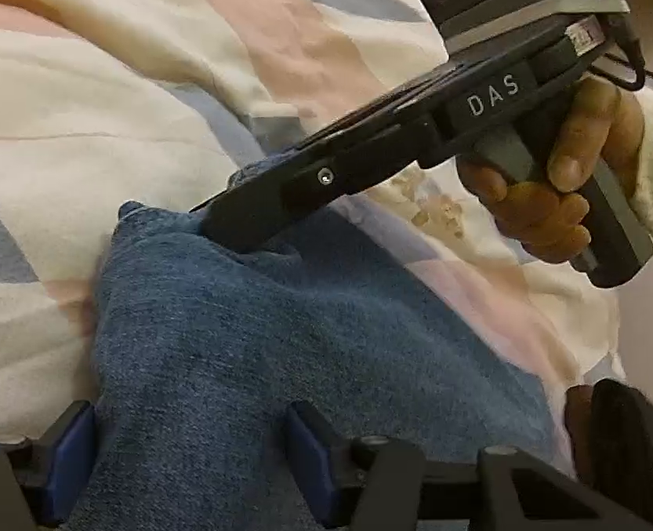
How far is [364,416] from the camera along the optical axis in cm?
18.0

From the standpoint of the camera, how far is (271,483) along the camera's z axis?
14.9 centimetres

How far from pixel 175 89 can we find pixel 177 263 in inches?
5.70

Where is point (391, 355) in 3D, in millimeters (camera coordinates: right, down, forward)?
(23, 31, 200)

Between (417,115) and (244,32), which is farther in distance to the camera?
(244,32)

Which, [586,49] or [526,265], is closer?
[586,49]

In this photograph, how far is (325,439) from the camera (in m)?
0.113

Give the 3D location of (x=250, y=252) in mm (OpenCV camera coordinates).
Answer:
(-25, -4, 190)

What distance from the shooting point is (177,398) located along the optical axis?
0.472 ft

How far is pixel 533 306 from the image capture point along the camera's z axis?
0.489 m

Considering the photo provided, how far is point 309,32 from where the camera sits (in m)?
0.404

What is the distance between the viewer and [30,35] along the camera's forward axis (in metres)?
0.214

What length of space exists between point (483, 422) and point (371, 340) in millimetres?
68

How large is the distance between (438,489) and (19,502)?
67 mm

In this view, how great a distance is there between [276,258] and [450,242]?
256 mm

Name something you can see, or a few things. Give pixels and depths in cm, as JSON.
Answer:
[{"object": "folded blue denim garment", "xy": [246, 352], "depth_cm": 16.1}]

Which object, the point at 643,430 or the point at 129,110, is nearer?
the point at 129,110

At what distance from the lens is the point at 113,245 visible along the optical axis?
176mm
